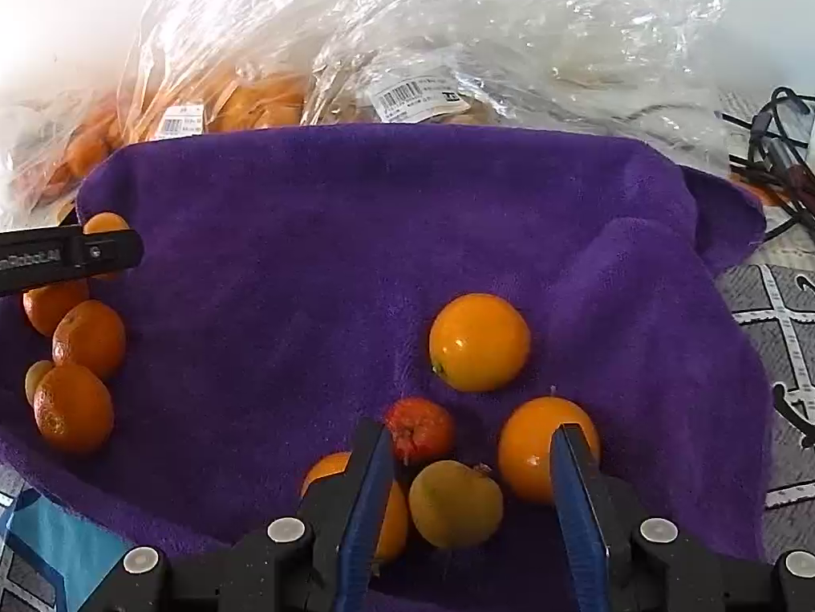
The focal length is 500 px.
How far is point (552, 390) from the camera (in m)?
0.168
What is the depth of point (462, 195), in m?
0.233
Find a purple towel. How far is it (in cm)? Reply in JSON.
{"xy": [294, 276], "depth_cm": 21.5}
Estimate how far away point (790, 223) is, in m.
0.222
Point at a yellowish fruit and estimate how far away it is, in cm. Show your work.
Pixel: (455, 501)
Edge pixels: (408, 504), (503, 504)
Size in pixels = 503 - 408 = 95 px
Real size ~ 2.7 cm
Depth = focal length * real size / size in pixels = 500 * 2.7 / 95 = 14.2 cm
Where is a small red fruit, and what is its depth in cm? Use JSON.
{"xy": [419, 425], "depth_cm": 14.8}
